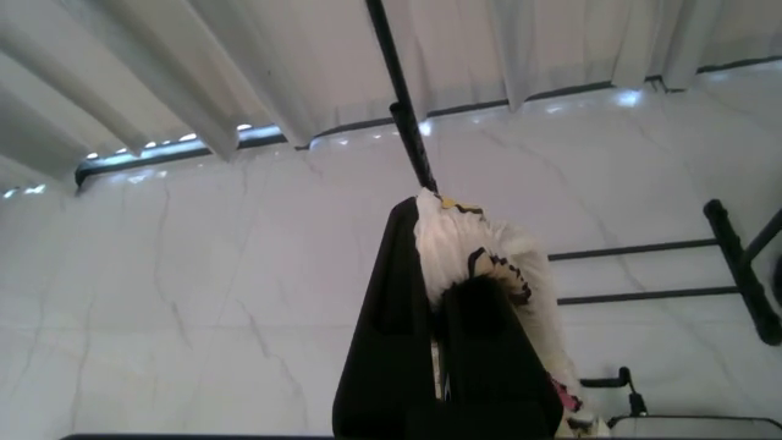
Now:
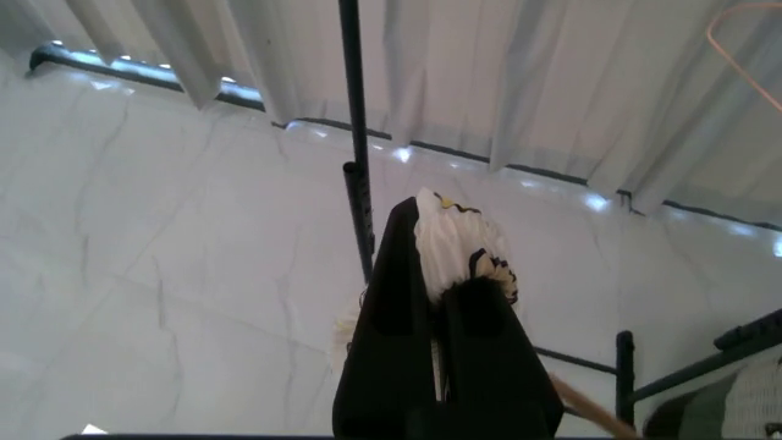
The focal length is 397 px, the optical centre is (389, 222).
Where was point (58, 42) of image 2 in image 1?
[92, 155]
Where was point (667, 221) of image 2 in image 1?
[708, 87]
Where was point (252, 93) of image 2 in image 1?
[269, 130]
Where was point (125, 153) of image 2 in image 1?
[179, 223]
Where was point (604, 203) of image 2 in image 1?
[637, 96]
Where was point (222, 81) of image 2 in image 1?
[239, 130]
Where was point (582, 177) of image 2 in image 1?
[605, 80]
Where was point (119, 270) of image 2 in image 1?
[211, 321]
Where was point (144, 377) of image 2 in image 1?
[269, 403]
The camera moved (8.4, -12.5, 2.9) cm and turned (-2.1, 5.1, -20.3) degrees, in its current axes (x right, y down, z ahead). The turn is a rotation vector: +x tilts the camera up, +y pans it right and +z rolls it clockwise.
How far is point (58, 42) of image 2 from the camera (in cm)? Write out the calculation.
Match in image 1: (92, 155)
Lens distortion: small
Without the rotation = (92, 155) rotated by (2.1, -5.1, 20.3) degrees = (79, 21)
Disparity in x = 79 - 58 = 21 px
Pixels from centre = 79 - 389 = -310 px
Depth = (focal length * move right - pixels from centre * move ahead) / disparity = (397 * 8.4 - (-310) * 2.9) / 21 = (3334.8 - (-899)) / 21 = 4233.8 / 21 = 201.6 cm
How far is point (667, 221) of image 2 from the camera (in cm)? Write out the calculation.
Match in image 1: (708, 87)
Lens distortion: small
Without the rotation = (708, 87) rotated by (2.1, -5.1, 20.3) degrees = (683, 187)
Disparity in y = 187 - 221 = -34 px
Pixels from centre = 187 - 222 = -35 px
Depth = (focal length * move down - pixels from centre * move ahead) / disparity = (397 * (-12.5) - (-35) * 2.9) / (-34) = (-4962.5 - (-101.5)) / (-34) = -4861 / (-34) = 143.0 cm
